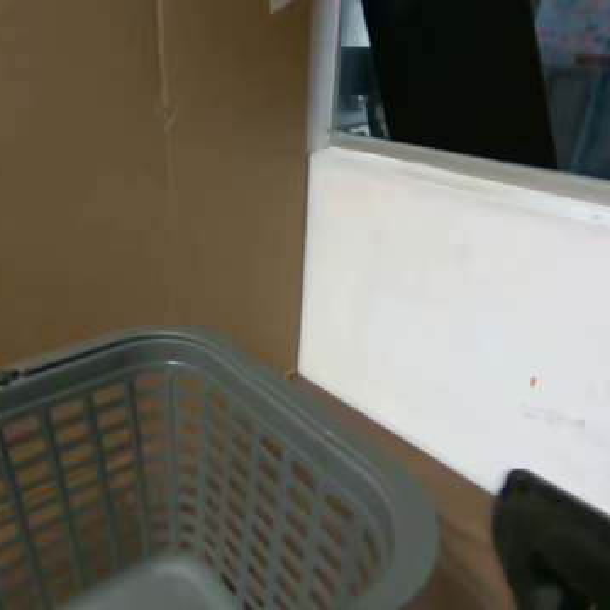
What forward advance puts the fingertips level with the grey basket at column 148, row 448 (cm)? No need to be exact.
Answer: Something like 31 cm.
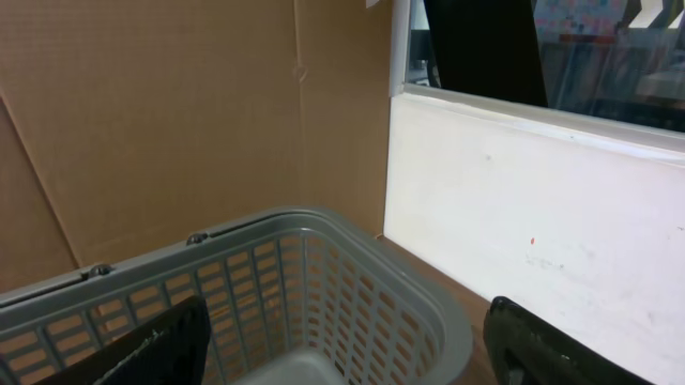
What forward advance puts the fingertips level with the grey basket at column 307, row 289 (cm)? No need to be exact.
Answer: Something like 31 cm.
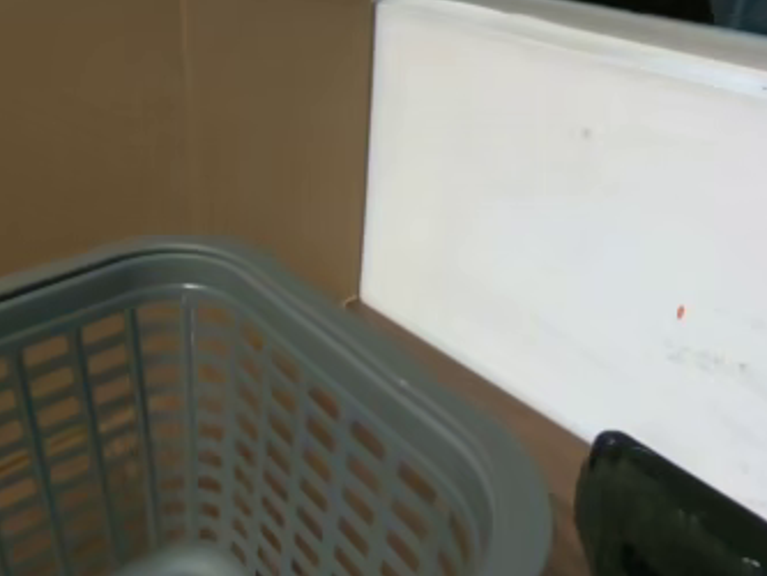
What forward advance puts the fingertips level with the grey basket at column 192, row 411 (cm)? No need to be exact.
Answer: Something like 32 cm.
